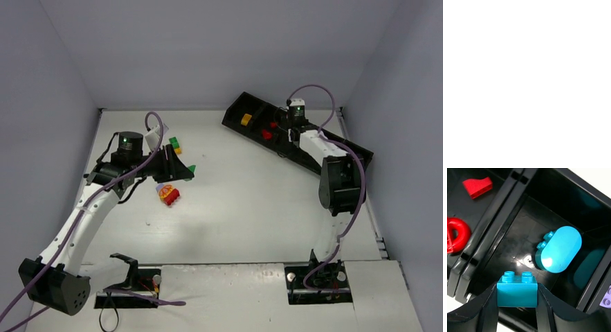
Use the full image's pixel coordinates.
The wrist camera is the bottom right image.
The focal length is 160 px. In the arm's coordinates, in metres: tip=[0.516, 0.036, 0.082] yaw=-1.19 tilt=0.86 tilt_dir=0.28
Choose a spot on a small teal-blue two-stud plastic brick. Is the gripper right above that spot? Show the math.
Small teal-blue two-stud plastic brick: pixel (516, 295)
Spot straight below the gripper: (517, 285)
Offset right in the image ≈ -0.003 m
Offset up in the image ≈ -0.005 m
Image right, in the arm's axes = (cos(yaw), sin(yaw)) = (cos(-1.19), sin(-1.19)) = (0.372, -0.928)
Image up, in the arm's axes = (-sin(yaw), cos(yaw)) = (0.928, 0.372)
Move = offset right · image right + offset up · image up = -0.003 · (0.372, -0.928) + (-0.005) · (0.928, 0.372) = (-0.006, 0.001) m
Goal = tip + move = (0.516, 0.036) + (-0.006, 0.001) = (0.510, 0.037) m
Length of the move = √((-0.006)² + 0.001²) = 0.006 m
Lined up (within 0.02 m)? 0.006 < 0.02, so yes
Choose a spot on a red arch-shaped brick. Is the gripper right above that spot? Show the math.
Red arch-shaped brick: pixel (450, 233)
Spot straight below the gripper: (517, 285)
Offset right in the image ≈ -0.079 m
Offset up in the image ≈ 0.059 m
Image right, in the arm's axes = (cos(yaw), sin(yaw)) = (cos(-1.19), sin(-1.19)) = (0.372, -0.928)
Image up, in the arm's axes = (-sin(yaw), cos(yaw)) = (0.928, 0.372)
Move = offset right · image right + offset up · image up = -0.079 · (0.372, -0.928) + 0.059 · (0.928, 0.372) = (0.025, 0.095) m
Goal = tip + move = (0.516, 0.036) + (0.025, 0.095) = (0.541, 0.131) m
Length of the move = √(0.025² + 0.095²) = 0.098 m
Lined up (within 0.02 m)? 0.098 ≥ 0.02, so no
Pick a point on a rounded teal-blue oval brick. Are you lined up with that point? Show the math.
Rounded teal-blue oval brick: pixel (560, 248)
Spot straight below the gripper: (517, 285)
Offset right in the image ≈ 0.056 m
Offset up in the image ≈ 0.039 m
Image right, in the arm's axes = (cos(yaw), sin(yaw)) = (cos(-1.19), sin(-1.19)) = (0.372, -0.928)
Image up, in the arm's axes = (-sin(yaw), cos(yaw)) = (0.928, 0.372)
Move = offset right · image right + offset up · image up = 0.056 · (0.372, -0.928) + 0.039 · (0.928, 0.372) = (0.057, -0.037) m
Goal = tip + move = (0.516, 0.036) + (0.057, -0.037) = (0.573, -0.001) m
Length of the move = √(0.057² + (-0.037)²) = 0.068 m
Lined up (within 0.02 m)? 0.068 ≥ 0.02, so no
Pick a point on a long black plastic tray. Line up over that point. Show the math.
Long black plastic tray: pixel (493, 225)
Spot straight below the gripper: (517, 285)
Offset right in the image ≈ -0.022 m
Offset up in the image ≈ 0.056 m
Image right, in the arm's axes = (cos(yaw), sin(yaw)) = (cos(-1.19), sin(-1.19)) = (0.372, -0.928)
Image up, in the arm's axes = (-sin(yaw), cos(yaw)) = (0.928, 0.372)
Move = offset right · image right + offset up · image up = -0.022 · (0.372, -0.928) + 0.056 · (0.928, 0.372) = (0.044, 0.041) m
Goal = tip + move = (0.516, 0.036) + (0.044, 0.041) = (0.560, 0.077) m
Length of the move = √(0.044² + 0.041²) = 0.060 m
Already lined up (within 0.02 m)? 0.060 ≥ 0.02, so no
